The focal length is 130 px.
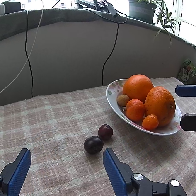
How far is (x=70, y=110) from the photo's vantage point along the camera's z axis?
25.7 cm

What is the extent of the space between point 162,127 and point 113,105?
106mm

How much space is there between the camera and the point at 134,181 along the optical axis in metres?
0.071

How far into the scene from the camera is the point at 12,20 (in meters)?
0.253

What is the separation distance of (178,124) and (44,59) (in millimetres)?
370

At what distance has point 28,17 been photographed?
0.269 metres

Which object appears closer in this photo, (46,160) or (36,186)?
(36,186)

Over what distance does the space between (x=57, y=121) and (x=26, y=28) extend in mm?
256

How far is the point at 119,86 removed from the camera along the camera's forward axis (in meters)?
0.311

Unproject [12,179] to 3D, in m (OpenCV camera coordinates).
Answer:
(-0.048, 0.047, 0.056)

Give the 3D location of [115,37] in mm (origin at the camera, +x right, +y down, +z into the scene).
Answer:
(69, -214, 440)

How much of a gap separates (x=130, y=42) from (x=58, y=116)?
16.16 inches

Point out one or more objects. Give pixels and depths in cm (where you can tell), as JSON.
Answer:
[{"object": "grey towel", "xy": [23, 21], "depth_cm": 26.6}, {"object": "potted plant", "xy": [141, 7]}, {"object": "white floral plate", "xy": [110, 89], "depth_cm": 28.2}]

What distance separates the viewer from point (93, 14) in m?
0.360

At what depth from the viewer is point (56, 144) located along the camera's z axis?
186 millimetres

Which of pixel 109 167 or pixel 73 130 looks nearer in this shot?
pixel 109 167

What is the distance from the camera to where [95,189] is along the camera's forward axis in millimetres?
140

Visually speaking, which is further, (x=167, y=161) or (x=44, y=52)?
(x=44, y=52)
